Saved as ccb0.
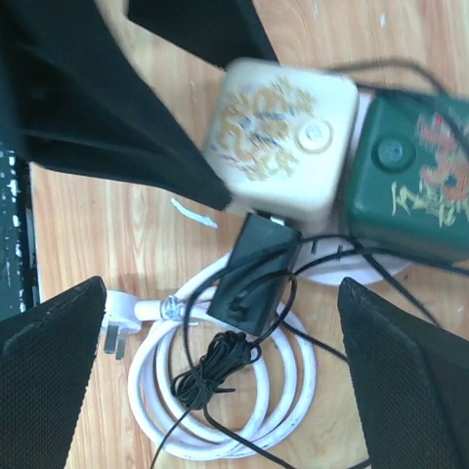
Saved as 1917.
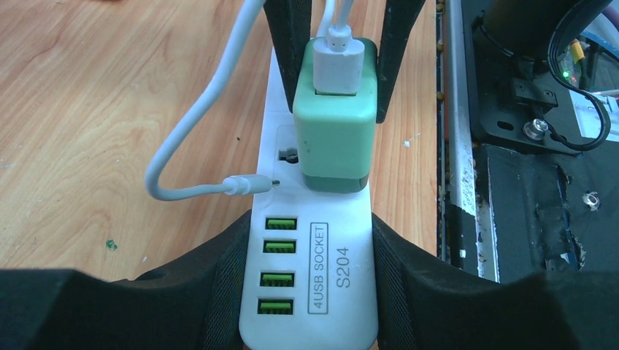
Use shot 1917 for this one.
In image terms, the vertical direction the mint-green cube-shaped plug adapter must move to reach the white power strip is down.
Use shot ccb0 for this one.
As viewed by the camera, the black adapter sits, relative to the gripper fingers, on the right.
